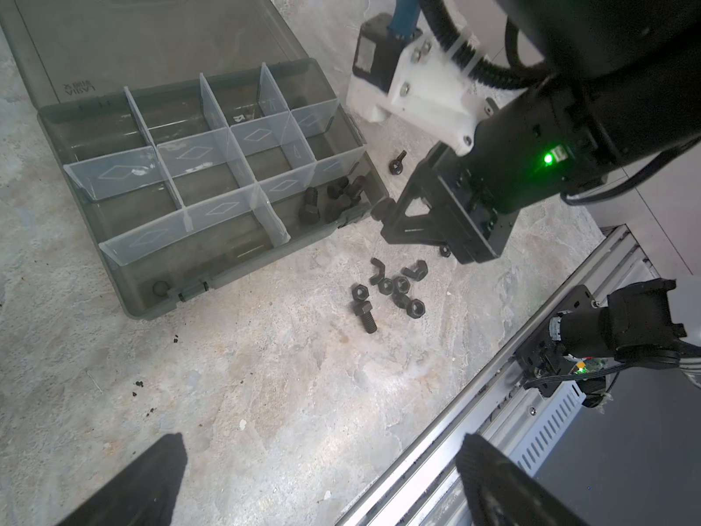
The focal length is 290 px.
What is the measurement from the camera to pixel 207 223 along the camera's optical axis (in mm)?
302

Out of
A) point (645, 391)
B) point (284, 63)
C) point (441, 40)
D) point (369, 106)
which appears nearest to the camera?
point (441, 40)

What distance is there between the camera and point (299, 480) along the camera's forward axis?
28.0 cm

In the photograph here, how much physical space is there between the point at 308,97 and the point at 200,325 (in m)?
0.312

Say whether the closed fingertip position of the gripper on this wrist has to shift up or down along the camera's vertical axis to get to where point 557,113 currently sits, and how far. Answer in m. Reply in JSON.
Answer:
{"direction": "up", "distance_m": 0.122}

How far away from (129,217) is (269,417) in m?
0.238

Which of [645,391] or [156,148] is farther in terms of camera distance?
[645,391]

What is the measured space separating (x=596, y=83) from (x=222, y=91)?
1.117ft

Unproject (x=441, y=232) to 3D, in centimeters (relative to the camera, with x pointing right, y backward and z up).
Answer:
(6.1, -20.8, 1.9)

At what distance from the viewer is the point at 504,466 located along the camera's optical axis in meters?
0.076

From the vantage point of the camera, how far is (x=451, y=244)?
20.8 cm

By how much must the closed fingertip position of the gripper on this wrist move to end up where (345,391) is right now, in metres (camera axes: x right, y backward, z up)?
(0.001, -0.232, -0.081)

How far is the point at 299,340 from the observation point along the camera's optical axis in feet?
1.046

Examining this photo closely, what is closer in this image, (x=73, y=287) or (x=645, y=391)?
(x=73, y=287)

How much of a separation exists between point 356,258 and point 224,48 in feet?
1.030

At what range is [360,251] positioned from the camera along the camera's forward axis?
0.382m

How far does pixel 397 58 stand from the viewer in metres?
0.180

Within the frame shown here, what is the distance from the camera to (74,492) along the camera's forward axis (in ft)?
0.690

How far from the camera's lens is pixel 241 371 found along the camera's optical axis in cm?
28.6

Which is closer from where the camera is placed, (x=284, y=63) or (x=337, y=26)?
(x=284, y=63)

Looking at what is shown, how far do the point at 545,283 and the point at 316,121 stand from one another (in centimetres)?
42.8

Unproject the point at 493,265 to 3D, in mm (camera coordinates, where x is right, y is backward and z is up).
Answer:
(214, -469, -6)

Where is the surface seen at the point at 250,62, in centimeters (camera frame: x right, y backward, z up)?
(-13.7, -39.6, 25.3)

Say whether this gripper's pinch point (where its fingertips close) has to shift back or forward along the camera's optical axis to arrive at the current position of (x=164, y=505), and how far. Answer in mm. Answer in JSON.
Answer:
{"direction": "back", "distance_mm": 19}

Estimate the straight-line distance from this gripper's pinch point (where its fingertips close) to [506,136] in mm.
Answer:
174

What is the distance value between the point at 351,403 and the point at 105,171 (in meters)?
0.324

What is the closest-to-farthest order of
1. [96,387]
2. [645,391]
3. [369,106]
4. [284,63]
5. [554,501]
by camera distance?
[554,501] < [369,106] < [96,387] < [284,63] < [645,391]
